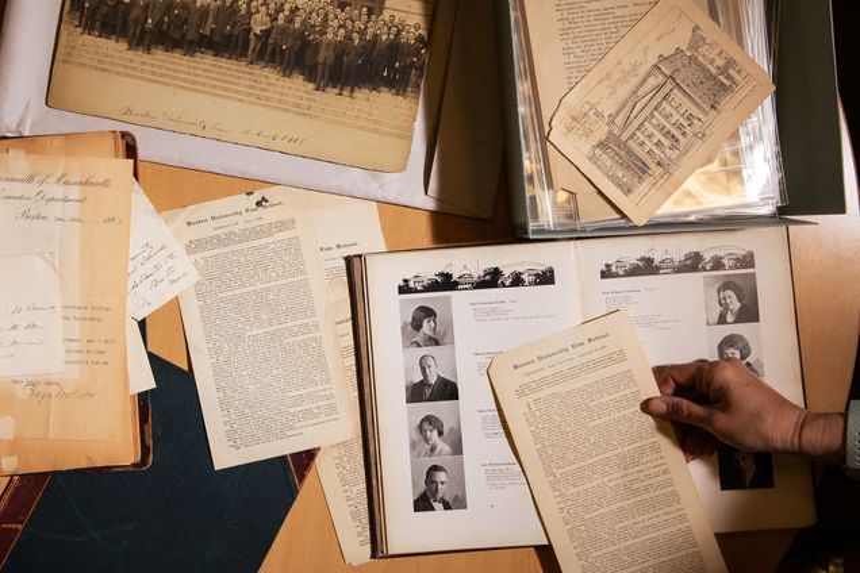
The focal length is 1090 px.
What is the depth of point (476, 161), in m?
1.008
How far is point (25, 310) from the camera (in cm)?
99.4
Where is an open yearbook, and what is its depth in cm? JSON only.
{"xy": [536, 302], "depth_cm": 100.3}
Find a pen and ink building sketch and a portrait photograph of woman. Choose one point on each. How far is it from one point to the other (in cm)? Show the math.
Pen and ink building sketch: pixel (667, 114), depth: about 92.3 cm
Portrait photograph of woman: pixel (426, 322), depth: about 100.6 cm
Gap in the image plane: about 27.1 cm
Depth gap = 100.6 - 92.3 = 8.3 cm
Straight-line distance = sqrt(gap in the image plane^2 + depth gap^2) = sqrt(27.1^2 + 8.3^2) = 28.3 cm
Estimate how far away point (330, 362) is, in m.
1.018
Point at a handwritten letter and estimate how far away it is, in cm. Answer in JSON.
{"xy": [154, 260], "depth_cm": 100.9}
